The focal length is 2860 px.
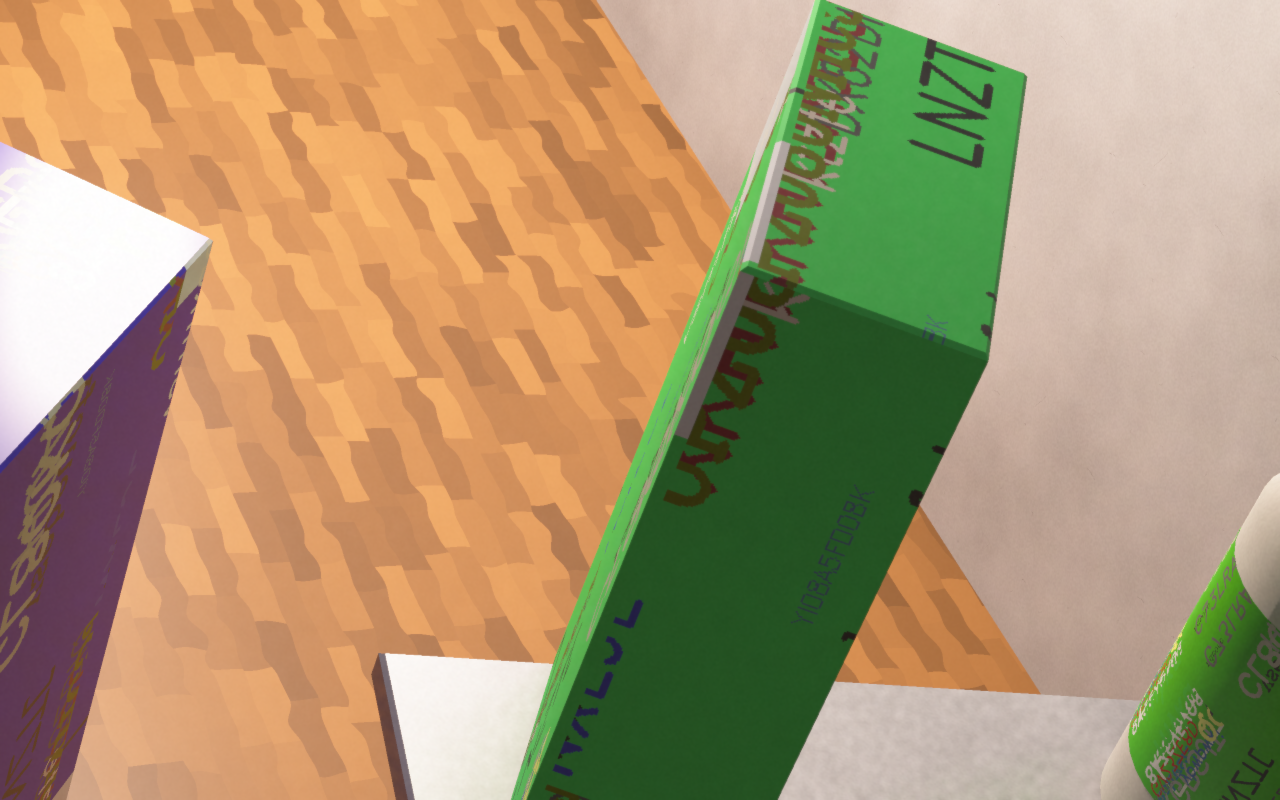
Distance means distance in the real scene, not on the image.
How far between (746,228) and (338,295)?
504mm

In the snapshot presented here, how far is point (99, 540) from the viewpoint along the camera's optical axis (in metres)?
0.603

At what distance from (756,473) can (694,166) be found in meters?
0.629

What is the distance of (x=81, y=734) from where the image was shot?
0.668 m

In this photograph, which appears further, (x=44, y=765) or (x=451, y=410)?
(x=451, y=410)

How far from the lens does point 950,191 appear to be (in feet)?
1.453

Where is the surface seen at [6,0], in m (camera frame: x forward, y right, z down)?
(0.999, -0.221, -0.140)

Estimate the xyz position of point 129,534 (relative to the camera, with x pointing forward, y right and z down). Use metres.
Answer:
(0.627, -0.112, 0.029)

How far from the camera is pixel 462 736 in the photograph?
548mm

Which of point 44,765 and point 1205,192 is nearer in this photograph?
point 44,765

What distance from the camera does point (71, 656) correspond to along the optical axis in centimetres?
62.5

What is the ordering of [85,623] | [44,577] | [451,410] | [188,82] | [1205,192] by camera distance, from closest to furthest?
[44,577] → [85,623] → [1205,192] → [451,410] → [188,82]

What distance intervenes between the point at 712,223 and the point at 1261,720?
502mm

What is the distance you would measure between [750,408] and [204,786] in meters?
0.361

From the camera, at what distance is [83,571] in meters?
0.602

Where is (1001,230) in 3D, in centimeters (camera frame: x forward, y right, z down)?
(43.9, 5.5, -2.6)

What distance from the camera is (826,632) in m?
0.444

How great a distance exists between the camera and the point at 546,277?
3.175 ft

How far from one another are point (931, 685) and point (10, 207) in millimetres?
383

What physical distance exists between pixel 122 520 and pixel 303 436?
25.1 cm

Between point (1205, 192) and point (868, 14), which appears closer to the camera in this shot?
point (1205, 192)

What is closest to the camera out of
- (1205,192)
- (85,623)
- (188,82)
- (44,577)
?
(44,577)

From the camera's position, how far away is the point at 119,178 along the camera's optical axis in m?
0.938
